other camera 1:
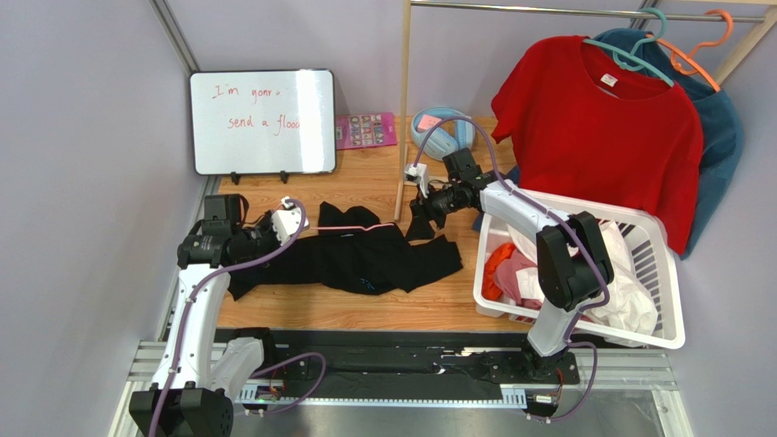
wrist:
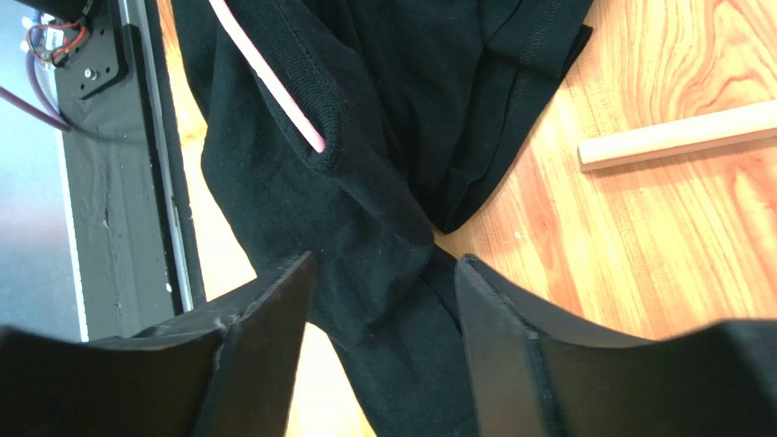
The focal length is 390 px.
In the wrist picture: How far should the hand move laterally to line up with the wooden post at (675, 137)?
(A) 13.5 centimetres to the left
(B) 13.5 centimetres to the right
(B) 13.5 centimetres to the right
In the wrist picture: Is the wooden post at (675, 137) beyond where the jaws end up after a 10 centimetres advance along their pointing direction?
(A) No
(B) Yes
(A) No
